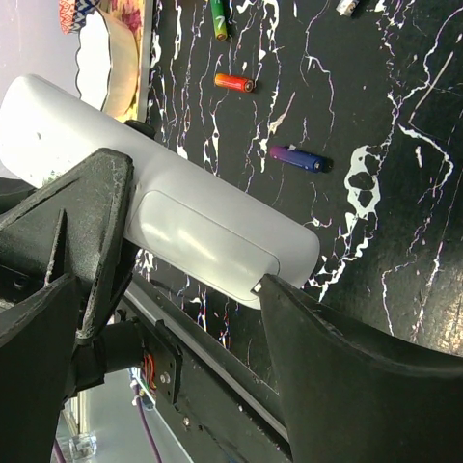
### would 60 cm of forward travel leave the gripper short of the green battery at (217, 26)
(Y/N)
N.

### left or right for the red-orange battery at (232, 82)
right

### Which direction and how far sideways to align the fingertips with the green battery at (217, 26), in cm? Leave out the unit. Count right as positive.
3.9

### How far forward, along the gripper's axis, is the red-orange battery at (232, 82) from the tips of the jaws, in cm? Leave out the unit.
21.8

